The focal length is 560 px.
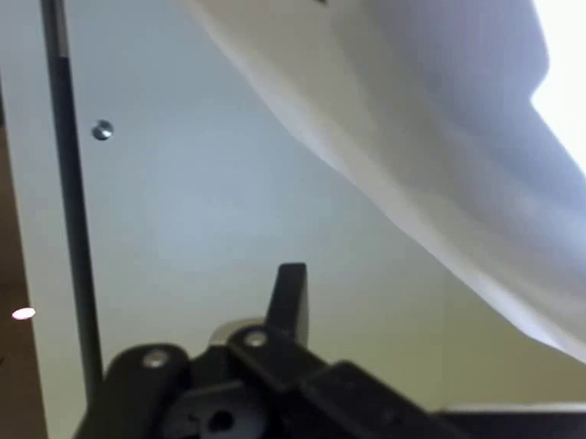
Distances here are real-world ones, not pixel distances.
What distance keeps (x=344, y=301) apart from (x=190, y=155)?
0.721 m

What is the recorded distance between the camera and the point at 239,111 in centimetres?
181.6

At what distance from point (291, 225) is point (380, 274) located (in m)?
0.374

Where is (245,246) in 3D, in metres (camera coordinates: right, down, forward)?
(-0.153, 0.089, 1.890)

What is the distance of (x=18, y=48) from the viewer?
5.503ft

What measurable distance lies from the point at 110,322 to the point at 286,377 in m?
1.872

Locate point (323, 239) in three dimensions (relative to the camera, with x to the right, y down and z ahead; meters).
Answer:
(0.105, 0.069, 1.936)

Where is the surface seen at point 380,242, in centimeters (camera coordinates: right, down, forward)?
(31.1, 8.2, 197.4)

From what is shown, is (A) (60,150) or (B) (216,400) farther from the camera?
(A) (60,150)

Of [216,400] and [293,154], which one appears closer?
[216,400]

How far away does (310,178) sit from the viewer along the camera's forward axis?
6.212 ft

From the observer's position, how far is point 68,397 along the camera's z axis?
71.84 inches

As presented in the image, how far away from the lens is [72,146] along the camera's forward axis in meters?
1.790

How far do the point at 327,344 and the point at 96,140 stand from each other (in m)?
1.006

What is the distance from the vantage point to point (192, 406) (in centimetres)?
11.2

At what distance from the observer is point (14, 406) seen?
2.837 meters

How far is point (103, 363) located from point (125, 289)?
10.07 inches

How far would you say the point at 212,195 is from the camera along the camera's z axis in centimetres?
184.4

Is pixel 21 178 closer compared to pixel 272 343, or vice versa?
pixel 272 343

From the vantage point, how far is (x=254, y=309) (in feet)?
6.340

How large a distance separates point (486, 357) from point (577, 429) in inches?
84.26
